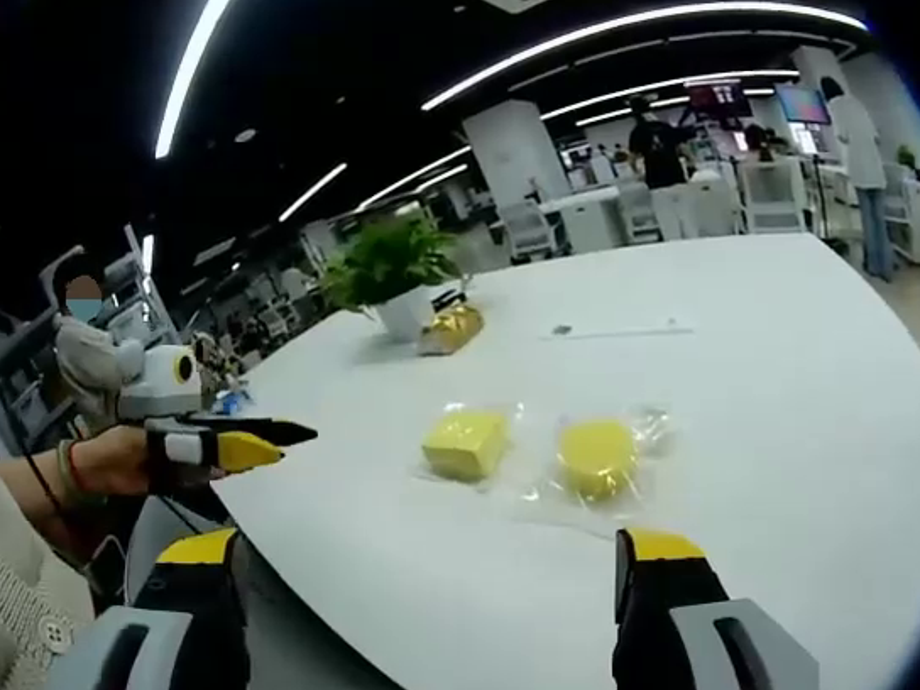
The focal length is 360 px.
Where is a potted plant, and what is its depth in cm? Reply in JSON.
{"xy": [386, 271], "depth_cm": 86.9}
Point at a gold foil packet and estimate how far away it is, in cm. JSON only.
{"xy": [457, 325], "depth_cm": 76.6}
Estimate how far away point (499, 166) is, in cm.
481.7
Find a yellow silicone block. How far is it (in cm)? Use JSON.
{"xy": [465, 443], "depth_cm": 39.6}
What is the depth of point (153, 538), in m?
0.30
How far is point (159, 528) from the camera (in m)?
0.32
